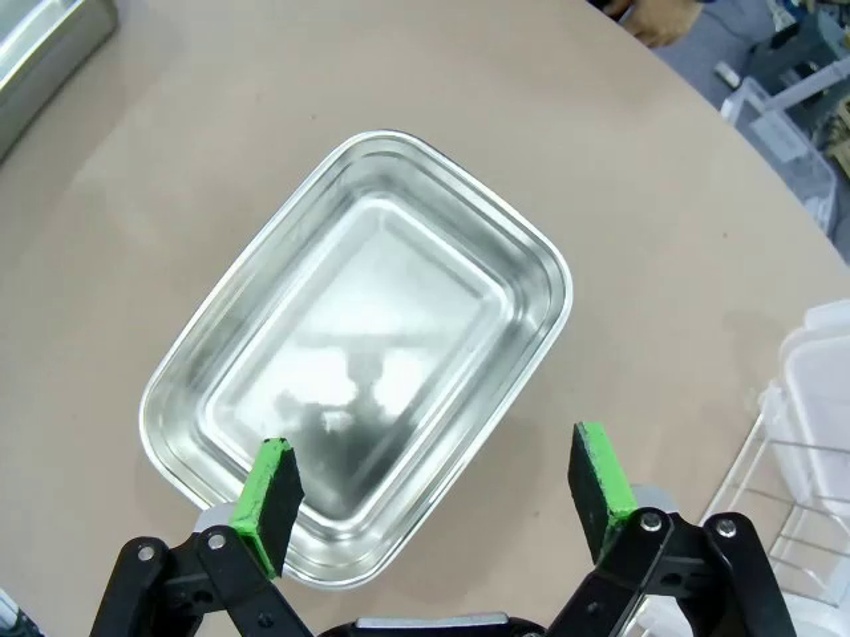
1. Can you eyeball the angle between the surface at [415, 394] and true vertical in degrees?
89 degrees
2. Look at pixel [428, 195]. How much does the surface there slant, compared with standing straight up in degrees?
2 degrees
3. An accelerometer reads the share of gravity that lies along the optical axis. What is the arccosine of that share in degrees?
10 degrees
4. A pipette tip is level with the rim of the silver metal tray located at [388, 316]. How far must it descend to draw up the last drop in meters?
0.053 meters
